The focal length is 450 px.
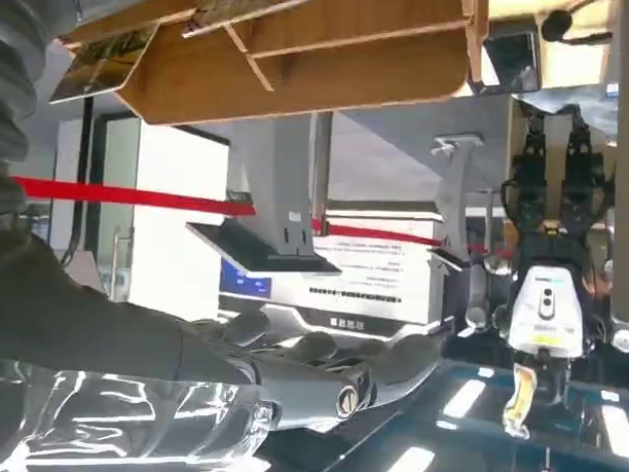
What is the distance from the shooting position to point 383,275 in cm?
683.6

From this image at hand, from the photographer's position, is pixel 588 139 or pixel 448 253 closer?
pixel 588 139

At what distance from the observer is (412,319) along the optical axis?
22.091ft

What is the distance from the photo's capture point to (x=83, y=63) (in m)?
0.218

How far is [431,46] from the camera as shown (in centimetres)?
19.8

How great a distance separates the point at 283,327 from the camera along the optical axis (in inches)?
291.89

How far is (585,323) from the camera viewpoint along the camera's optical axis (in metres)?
1.760

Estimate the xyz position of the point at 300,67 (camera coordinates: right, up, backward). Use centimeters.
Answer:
(-0.7, 8.6, -22.7)

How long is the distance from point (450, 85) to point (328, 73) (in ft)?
0.201

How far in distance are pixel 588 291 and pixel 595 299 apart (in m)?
0.055

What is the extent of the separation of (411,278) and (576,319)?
4991 millimetres

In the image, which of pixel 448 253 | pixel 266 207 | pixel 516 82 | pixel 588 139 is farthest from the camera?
pixel 448 253

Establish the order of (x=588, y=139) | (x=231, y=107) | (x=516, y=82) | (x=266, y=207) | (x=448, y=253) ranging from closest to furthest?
(x=231, y=107) → (x=516, y=82) → (x=266, y=207) → (x=588, y=139) → (x=448, y=253)

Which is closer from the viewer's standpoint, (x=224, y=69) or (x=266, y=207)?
(x=224, y=69)

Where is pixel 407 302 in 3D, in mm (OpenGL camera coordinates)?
(1417, -1017, -6751)

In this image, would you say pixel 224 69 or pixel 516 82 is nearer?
pixel 224 69

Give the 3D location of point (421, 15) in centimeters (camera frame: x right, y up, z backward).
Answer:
(4.1, 8.5, -17.0)

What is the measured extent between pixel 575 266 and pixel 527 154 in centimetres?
55.6

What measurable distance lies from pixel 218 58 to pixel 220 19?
0.355 ft

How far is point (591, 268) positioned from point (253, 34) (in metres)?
2.027

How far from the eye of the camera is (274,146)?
1.348 metres

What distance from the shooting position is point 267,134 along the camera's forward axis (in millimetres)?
1362

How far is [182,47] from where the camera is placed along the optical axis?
264mm
